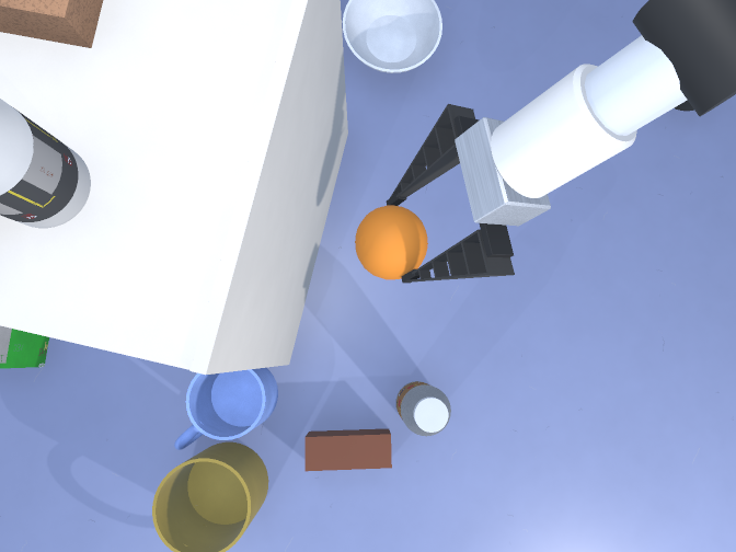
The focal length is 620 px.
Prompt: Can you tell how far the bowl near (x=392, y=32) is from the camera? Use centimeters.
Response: About 74.3 centimeters

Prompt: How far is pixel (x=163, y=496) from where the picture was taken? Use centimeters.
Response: About 59.3 centimeters

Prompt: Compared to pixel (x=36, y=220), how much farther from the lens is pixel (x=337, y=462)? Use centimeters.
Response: About 31.8 centimeters

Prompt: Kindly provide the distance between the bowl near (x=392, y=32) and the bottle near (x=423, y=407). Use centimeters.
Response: About 45.1 centimeters

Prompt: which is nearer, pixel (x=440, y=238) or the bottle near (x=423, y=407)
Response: The bottle near (x=423, y=407)

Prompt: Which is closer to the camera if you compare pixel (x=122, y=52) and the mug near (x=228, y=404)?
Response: Pixel (x=122, y=52)

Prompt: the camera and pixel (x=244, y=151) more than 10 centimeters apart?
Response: Yes

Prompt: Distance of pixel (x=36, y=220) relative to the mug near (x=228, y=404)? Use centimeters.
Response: About 40.5 centimeters

